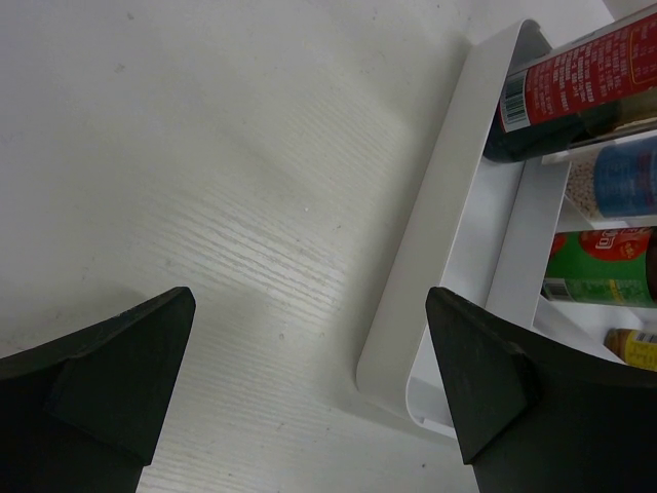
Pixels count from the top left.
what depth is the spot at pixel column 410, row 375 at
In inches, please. 7.7 inches.
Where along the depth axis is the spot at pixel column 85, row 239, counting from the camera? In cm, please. 16.2 centimetres.
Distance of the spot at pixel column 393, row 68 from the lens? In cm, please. 25.5 centimetres.
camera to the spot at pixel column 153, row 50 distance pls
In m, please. 0.179 metres.
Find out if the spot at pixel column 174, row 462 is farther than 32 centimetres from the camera No.
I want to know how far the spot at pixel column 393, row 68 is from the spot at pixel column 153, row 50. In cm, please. 14.6 centimetres.
